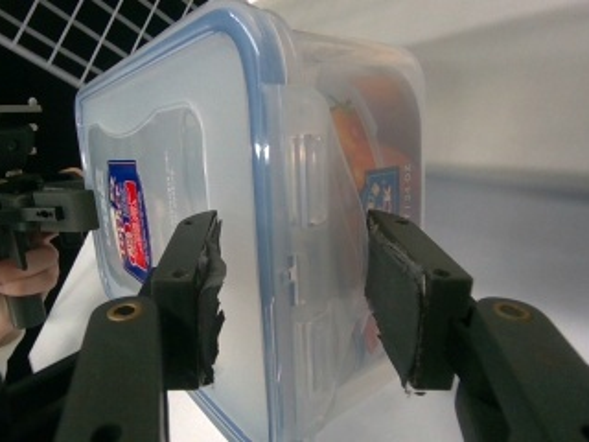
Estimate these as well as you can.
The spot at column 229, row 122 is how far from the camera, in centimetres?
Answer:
9.7
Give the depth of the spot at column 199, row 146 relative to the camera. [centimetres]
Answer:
12.3
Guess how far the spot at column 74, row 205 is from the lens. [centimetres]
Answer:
21.9
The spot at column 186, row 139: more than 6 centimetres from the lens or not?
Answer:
yes
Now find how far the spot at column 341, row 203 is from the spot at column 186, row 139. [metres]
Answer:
0.067
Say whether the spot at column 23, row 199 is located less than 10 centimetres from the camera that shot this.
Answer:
no
